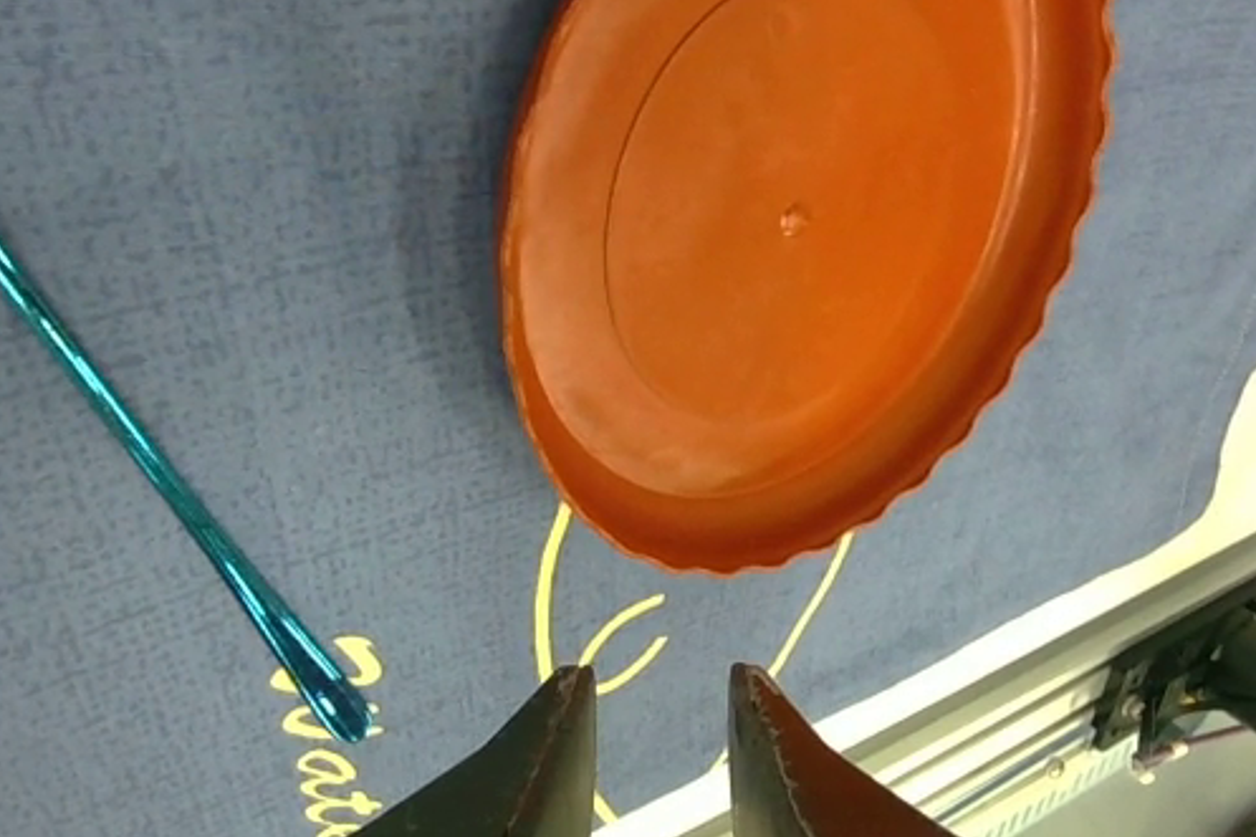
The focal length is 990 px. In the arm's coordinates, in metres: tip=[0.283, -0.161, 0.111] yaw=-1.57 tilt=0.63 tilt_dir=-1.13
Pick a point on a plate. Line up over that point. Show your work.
Plate: pixel (799, 180)
Going straight down, the gripper lands at: (425, 441)
Offset right in the picture ≈ 0.096 m
Offset up in the picture ≈ 0.041 m
Picture right, in the arm's axes = (cos(yaw), sin(yaw)) = (cos(-1.57), sin(-1.57)) = (0.001, -1.000)
Picture up, in the arm's axes = (-sin(yaw), cos(yaw)) = (1.000, 0.001)
Move = offset right × picture right + offset up × picture up = 0.096 × (0.001, -1.000) + 0.041 × (1.000, 0.001) = (0.041, -0.096) m
Target = tip + move = (0.283, -0.161) + (0.041, -0.096) = (0.324, -0.257) m
Length of the move = √(0.041² + (-0.096)²) = 0.104 m
Lined up before the move (within 0.02 m)? 0.104 ≥ 0.02, so no
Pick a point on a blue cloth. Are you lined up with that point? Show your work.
Blue cloth: pixel (238, 152)
Going straight down, the gripper lands at: (425, 441)
Offset right in the picture ≈ -0.025 m
Offset up in the picture ≈ 0.063 m
Picture right, in the arm's axes = (cos(yaw), sin(yaw)) = (cos(-1.57), sin(-1.57)) = (0.001, -1.000)
Picture up, in the arm's axes = (-sin(yaw), cos(yaw)) = (1.000, 0.001)
Move = offset right × picture right + offset up × picture up = -0.025 × (0.001, -1.000) + 0.063 × (1.000, 0.001) = (0.063, 0.025) m
Target = tip + move = (0.283, -0.161) + (0.063, 0.025) = (0.346, -0.136) m
Length of the move = √(0.063² + 0.025²) = 0.068 m
Lined up (within 0.02 m)? 0.068 ≥ 0.02, so no
